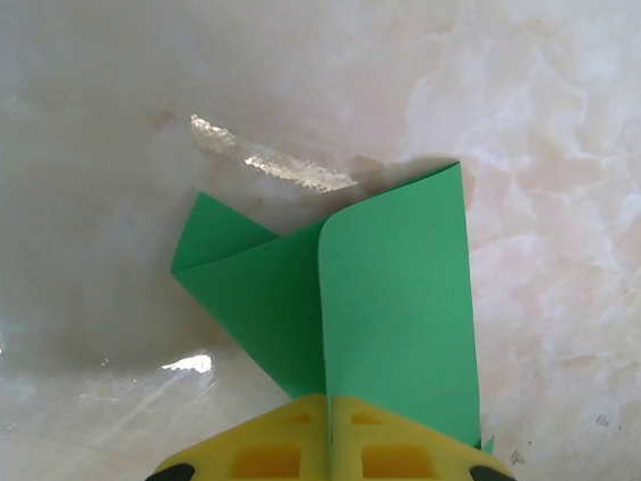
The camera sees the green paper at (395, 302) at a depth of 4.7 in.
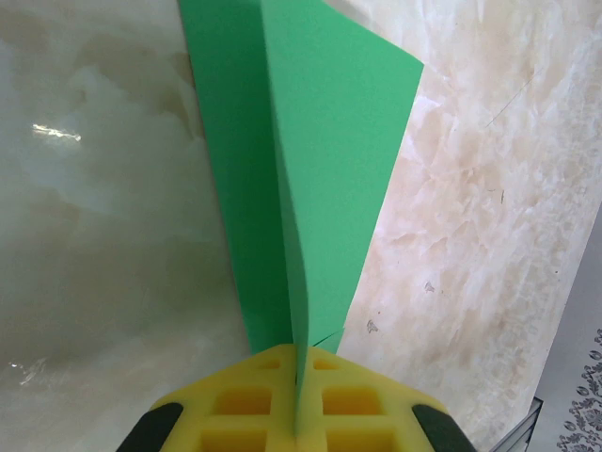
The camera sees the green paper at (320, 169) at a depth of 5.1 in.
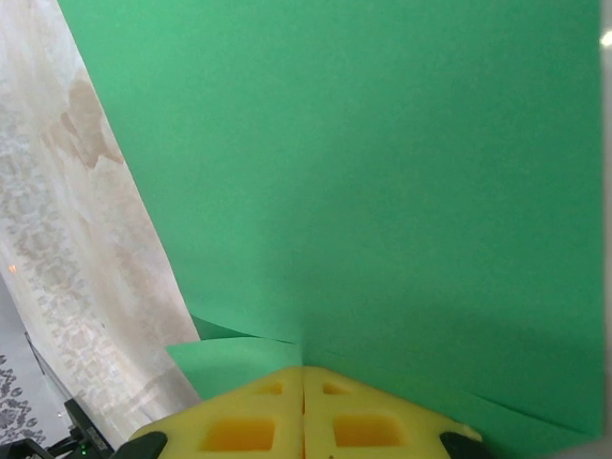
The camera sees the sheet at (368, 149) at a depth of 2.4 in.
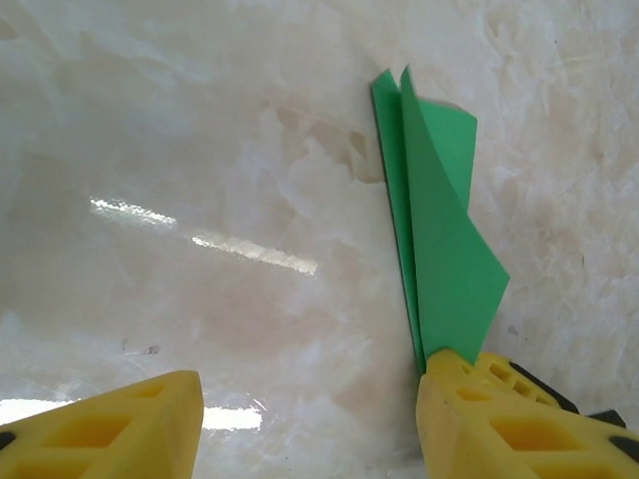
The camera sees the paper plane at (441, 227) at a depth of 7.9 in.
